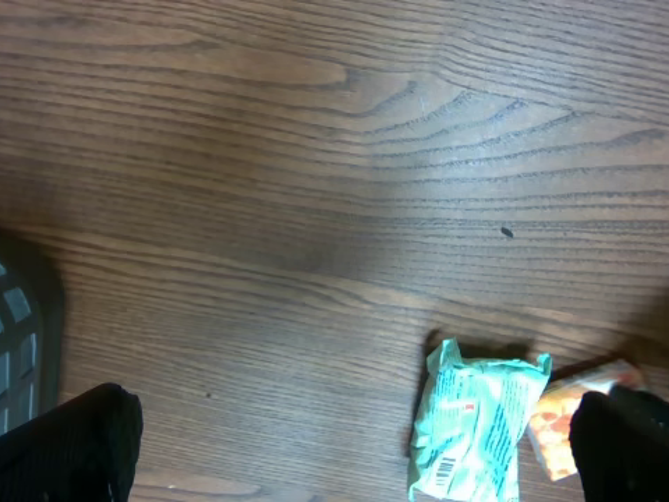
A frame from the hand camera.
1. Along the approach axis only, how far from the fingertips to the teal packet at (481,395)?
(A) 2.8 cm
(B) 13.4 cm
(C) 29.4 cm
(D) 6.1 cm
B
2. Which way is the teal packet at (481,395) from the gripper, left or right?
(A) left
(B) right
B
